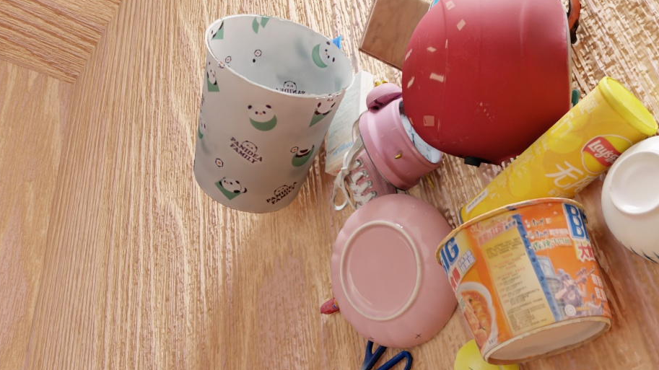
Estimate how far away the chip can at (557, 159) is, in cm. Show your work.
Edges: (462, 223), (617, 81)
Actual span across the line of sight ~ 21.6 cm
Span in pixels = sqrt((617 - 462)**2 + (223 - 81)**2) = 210 px
Focal length ~ 660 px
Depth = focal length * actual span / span in pixels = 660 * 21.6 / 210 = 67.9 cm
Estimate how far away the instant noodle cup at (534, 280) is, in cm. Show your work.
Edges: (505, 206), (548, 356)
Actual span across the line of sight ~ 14.6 cm
Span in pixels = sqrt((548 - 505)**2 + (356 - 206)**2) = 156 px
Depth = focal length * actual span / span in pixels = 660 * 14.6 / 156 = 61.8 cm
